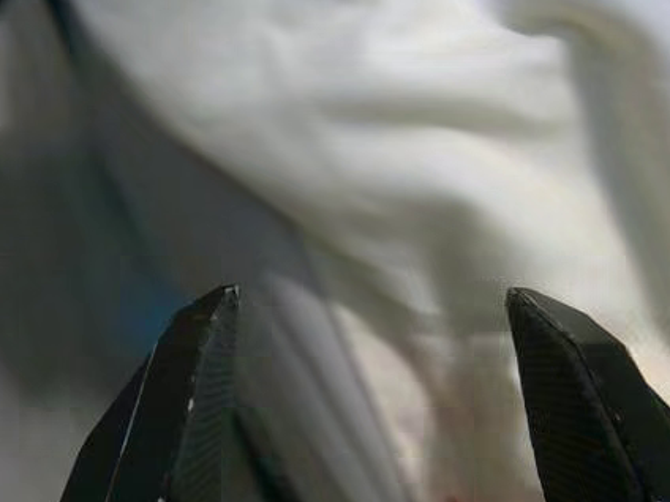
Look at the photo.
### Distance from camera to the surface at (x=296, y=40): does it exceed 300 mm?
no

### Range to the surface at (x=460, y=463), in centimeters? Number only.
12.9

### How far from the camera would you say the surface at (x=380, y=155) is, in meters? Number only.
0.122

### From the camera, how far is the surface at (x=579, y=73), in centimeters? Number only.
12.2

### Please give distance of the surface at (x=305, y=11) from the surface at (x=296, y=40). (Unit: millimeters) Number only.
6

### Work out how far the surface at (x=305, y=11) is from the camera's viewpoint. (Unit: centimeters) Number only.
12.7

